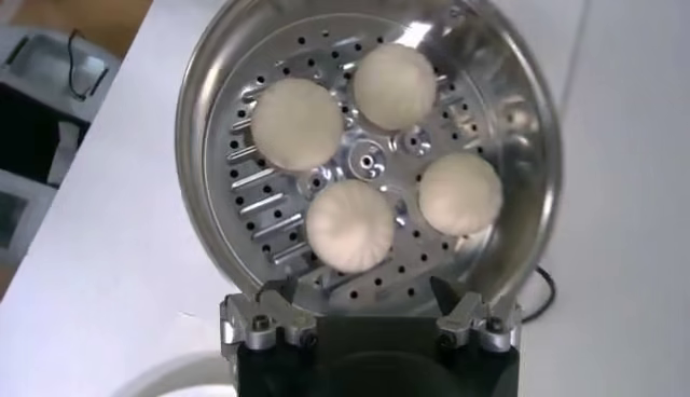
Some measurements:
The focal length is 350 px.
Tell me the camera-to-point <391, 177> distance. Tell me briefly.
32.7 centimetres from the camera.

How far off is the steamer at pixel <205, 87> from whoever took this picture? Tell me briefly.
About 25.2 centimetres.

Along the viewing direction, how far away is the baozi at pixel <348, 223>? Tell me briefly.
26.8 centimetres, roughly.

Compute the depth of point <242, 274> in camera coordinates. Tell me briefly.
Approximately 25.9 centimetres.

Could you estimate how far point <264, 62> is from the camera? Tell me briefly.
That's 31.0 centimetres.

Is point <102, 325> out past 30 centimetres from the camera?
yes

